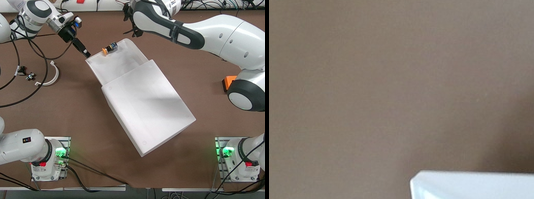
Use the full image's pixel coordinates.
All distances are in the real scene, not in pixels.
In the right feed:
What's the distance between pixel (477, 54) and pixel (360, 41)? Answer: 14.3 centimeters
how far away is pixel (470, 159) from pixel (520, 96) Answer: 9.9 centimeters
So how far away from us is pixel (416, 13) in this picture? Answer: 45.7 centimeters
Could you check if pixel (360, 41) is closer to the camera than 91 centimeters? Write 1 for yes and 0 for no. Answer: 1
Looking at this photo, what's the depth of pixel (285, 175)? Answer: 58.8 centimeters
What's the depth of pixel (520, 96) in this frame? Answer: 43.6 centimeters
Could you work out the distance between pixel (285, 175) and pixel (416, 13)? Answer: 30.7 centimeters
How far away does pixel (470, 159) sit from the point where this was shot? Answer: 47.7 centimeters
